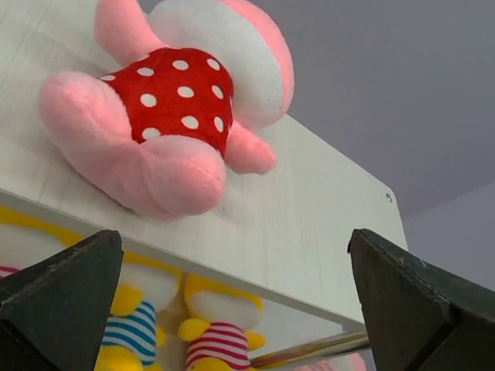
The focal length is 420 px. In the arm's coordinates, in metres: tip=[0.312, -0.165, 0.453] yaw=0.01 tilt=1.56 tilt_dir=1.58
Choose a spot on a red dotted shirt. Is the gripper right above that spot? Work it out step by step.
Red dotted shirt: pixel (176, 90)
Going straight down, the gripper lands at: (103, 314)
Error right in the picture ≈ -0.018 m, ignoring height (the point only appears right of the landing spot because of the viewpoint)
Error up in the picture ≈ 0.093 m
Picture right, in the arm's axes = (cos(yaw), sin(yaw)) = (cos(0.01), sin(0.01)) = (1.000, 0.010)
Picture up, in the arm's axes = (-sin(yaw), cos(yaw)) = (-0.010, 1.000)
Move = error right * picture right + error up * picture up = -0.018 * (1.000, 0.010) + 0.093 * (-0.010, 1.000) = (-0.019, 0.093) m
Target = tip + move = (0.312, -0.165) + (-0.019, 0.093) = (0.293, -0.072) m
Length of the move = sqrt((-0.019)^2 + 0.093^2) = 0.095 m
Lined up (within 0.02 m)? 0.095 >= 0.02, so no
